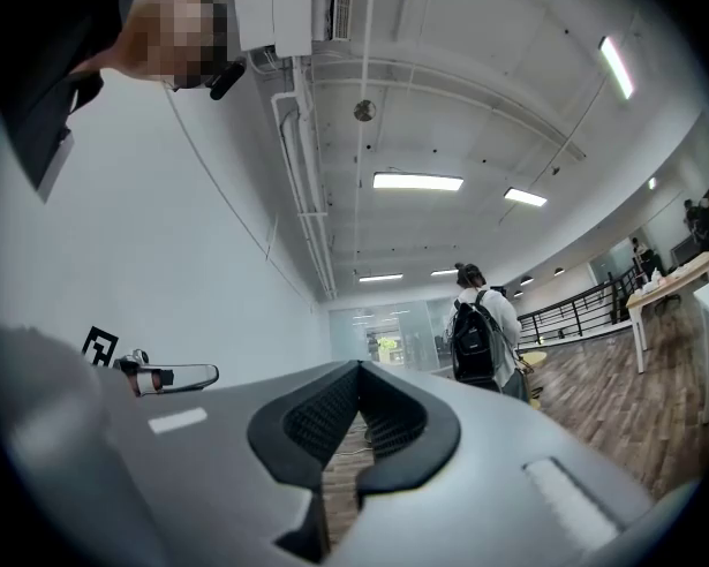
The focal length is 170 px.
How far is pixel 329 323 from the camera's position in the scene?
5.148 meters

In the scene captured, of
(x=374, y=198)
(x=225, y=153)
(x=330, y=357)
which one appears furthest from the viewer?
(x=330, y=357)

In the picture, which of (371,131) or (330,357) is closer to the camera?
(371,131)

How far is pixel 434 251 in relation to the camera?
5.102 m

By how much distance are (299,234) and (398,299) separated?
3622 mm

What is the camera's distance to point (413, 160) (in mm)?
2242

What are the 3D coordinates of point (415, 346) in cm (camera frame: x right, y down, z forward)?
(186.5, 195.2, 498.7)

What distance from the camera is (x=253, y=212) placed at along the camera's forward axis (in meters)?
1.480

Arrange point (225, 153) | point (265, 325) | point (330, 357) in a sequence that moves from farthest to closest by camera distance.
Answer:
point (330, 357) > point (265, 325) > point (225, 153)

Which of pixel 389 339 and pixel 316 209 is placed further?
pixel 389 339

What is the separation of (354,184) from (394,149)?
89.5cm

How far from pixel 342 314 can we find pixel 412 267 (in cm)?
284.9

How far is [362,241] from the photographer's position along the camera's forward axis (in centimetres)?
426.6

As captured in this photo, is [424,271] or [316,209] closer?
[316,209]

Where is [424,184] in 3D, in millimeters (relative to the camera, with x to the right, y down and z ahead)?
(842, -1192, 1813)

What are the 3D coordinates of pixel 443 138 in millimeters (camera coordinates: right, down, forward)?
(1260, -2089, 1851)

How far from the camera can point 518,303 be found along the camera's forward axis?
16.226ft

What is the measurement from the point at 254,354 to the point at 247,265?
2.534ft

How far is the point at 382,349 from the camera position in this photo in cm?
495.5

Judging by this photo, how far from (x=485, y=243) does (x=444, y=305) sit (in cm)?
254.2

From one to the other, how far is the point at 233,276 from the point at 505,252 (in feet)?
20.123

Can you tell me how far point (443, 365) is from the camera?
475.6 cm

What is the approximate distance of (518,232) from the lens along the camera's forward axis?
3468 millimetres
